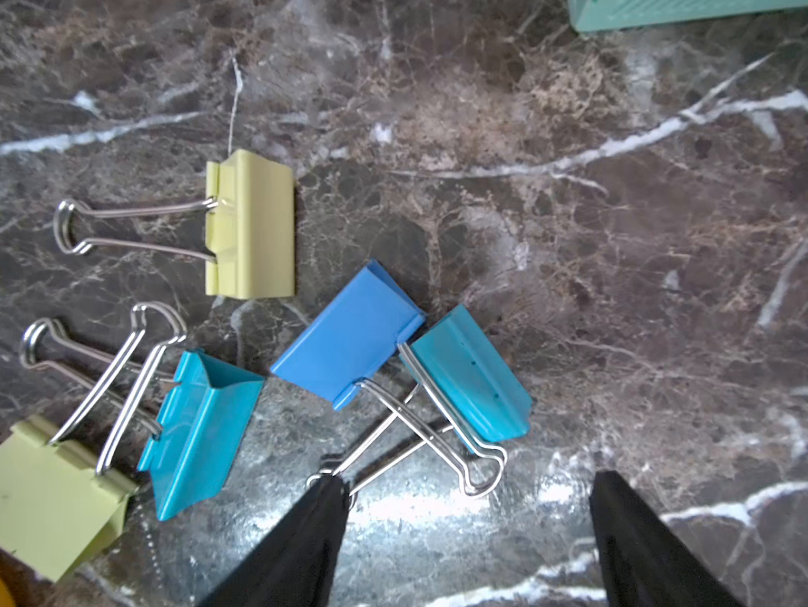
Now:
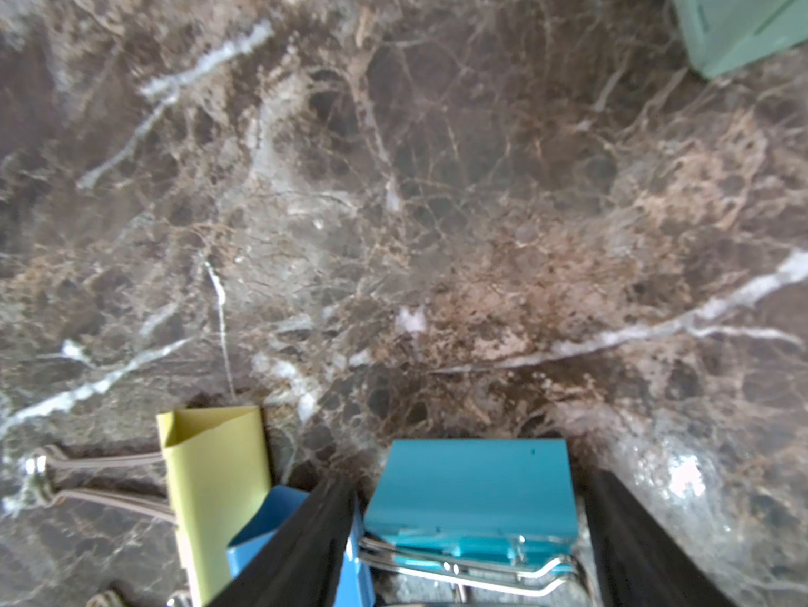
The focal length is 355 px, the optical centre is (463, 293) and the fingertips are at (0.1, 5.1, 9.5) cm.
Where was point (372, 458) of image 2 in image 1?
[332, 228]
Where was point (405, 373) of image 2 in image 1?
[370, 169]
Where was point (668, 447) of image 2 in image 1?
[529, 245]
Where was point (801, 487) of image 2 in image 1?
[597, 279]
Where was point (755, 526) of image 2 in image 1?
[570, 302]
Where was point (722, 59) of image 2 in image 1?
[581, 19]
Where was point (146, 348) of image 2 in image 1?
[159, 113]
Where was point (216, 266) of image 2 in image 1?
[241, 63]
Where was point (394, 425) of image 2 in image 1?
[354, 205]
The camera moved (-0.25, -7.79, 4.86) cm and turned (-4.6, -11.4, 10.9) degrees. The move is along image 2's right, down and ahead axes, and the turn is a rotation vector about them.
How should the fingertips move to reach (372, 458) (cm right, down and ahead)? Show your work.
Match in image 1: (332, 228)
Lens distortion: small
With the camera's turn undone = (332, 228) rotated by (4.6, 11.4, -10.9) degrees = (394, 221)
Shift in y = 221 - 458 = -237 px
Pixels from centre = 221 - 293 = -72 px
Depth = (focal length × move down - pixels from centre × move ahead) / shift = (355 × (-7.79) - (-72) × 4.86) / (-237) = (-2765.45 - (-349.92)) / (-237) = -2415.53 / (-237) = 10.2 cm
Right of the camera ≈ -2.6 cm
Down from the camera ≈ 4.4 cm
Offset = (right, down, depth) - fingertips = (-2.6, 4.4, 10.2) - (0.1, 5.1, 9.5) = (-2.7, -0.7, 0.7) cm
Between the fingers? maybe
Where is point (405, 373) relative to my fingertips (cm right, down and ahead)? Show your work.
Match in image 1: (370, 169)
Lens distortion: small, but non-square pixels can throw off triangulation
Estimated depth ≈ 10.5 cm
Right of the camera ≈ -1.7 cm
Down from the camera ≈ 2.2 cm
Offset = (right, down, depth) - fingertips = (-1.7, 2.2, 10.5) - (0.1, 5.1, 9.5) = (-1.8, -2.9, 1.0) cm
Between the fingers? no
